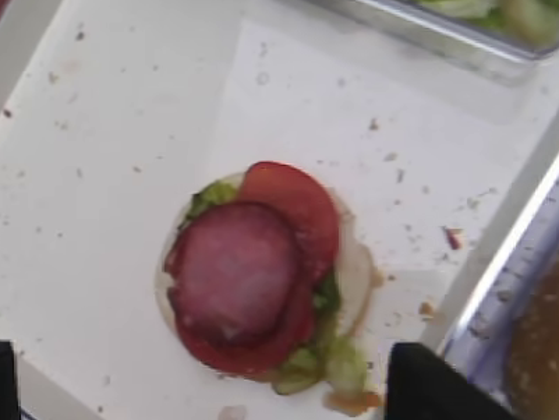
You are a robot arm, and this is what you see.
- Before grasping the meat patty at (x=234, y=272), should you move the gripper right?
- Yes.
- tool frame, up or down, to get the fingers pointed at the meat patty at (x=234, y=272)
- Down.
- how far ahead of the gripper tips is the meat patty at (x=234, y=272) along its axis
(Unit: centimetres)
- 14.0 cm.
